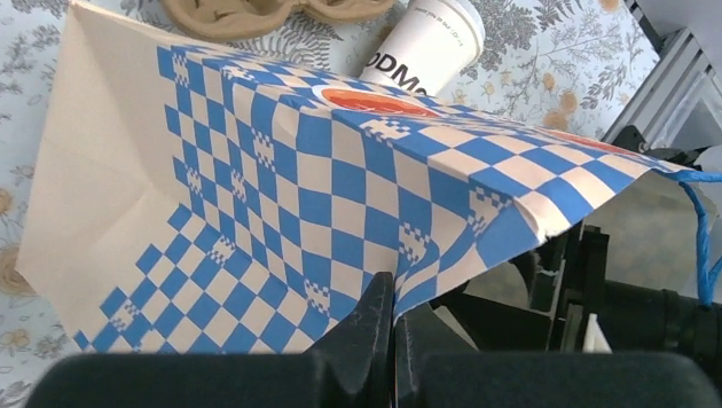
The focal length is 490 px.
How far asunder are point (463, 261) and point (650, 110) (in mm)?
677

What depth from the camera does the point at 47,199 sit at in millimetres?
322

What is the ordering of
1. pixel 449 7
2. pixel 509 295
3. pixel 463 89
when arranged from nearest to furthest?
pixel 509 295 < pixel 449 7 < pixel 463 89

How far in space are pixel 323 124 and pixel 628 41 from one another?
0.653 meters

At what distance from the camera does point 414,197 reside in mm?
152

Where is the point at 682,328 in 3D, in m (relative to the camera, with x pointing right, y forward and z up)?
(0.163, 0.234, -0.063)

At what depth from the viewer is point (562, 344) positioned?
0.236m

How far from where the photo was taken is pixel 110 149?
30.4 cm

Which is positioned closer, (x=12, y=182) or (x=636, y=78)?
(x=12, y=182)

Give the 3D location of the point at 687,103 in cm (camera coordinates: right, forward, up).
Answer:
(49.0, 69.8, 15.1)

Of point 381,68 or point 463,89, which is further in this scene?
point 463,89

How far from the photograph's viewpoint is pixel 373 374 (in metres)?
0.075

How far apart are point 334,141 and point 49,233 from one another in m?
0.242

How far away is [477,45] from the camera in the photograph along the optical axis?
18.52 inches

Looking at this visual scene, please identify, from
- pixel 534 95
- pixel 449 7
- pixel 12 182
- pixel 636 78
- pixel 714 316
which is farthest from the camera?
pixel 636 78

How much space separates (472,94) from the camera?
22.13 inches

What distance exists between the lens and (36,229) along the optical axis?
1.075 feet

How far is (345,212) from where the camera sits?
17.9 centimetres

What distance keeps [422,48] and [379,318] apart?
0.395 m

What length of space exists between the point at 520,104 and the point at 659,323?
0.395m

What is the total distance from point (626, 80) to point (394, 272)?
2.094 ft

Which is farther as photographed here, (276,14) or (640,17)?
(640,17)

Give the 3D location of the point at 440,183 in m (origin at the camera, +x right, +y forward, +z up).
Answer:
(0.024, 0.143, 0.006)
